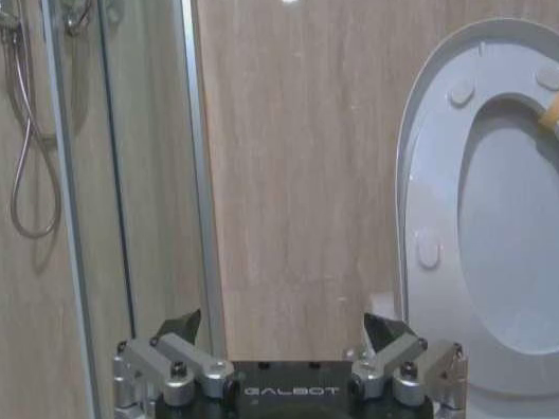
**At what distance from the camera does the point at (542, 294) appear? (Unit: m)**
About 0.573 metres from the camera.

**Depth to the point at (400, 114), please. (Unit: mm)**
Close to 861 millimetres.

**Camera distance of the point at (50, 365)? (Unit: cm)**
Looks like 95.7 centimetres.

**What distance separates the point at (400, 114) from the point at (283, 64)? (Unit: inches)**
My estimate is 12.2 inches.

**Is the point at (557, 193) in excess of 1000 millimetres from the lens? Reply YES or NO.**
NO

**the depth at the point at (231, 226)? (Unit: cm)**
Its depth is about 92.7 centimetres.

